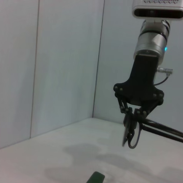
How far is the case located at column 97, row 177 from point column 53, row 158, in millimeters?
258 mm

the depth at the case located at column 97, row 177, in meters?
0.318 m

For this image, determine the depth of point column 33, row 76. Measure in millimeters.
631 mm

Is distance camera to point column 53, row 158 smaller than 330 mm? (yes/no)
no

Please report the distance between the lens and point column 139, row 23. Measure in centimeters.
90.3 cm

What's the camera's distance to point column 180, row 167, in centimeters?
58.6 cm

